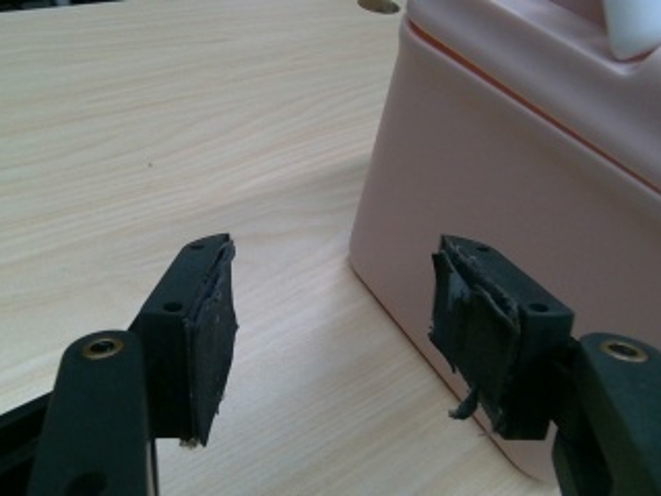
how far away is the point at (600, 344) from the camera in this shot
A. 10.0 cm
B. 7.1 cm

B

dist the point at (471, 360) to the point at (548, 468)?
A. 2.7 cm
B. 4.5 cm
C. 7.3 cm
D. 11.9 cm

D

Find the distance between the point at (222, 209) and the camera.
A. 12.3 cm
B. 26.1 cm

B

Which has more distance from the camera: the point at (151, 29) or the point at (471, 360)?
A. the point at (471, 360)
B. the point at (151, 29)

B

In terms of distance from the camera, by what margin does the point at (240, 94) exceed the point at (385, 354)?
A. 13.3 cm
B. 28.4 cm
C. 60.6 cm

A

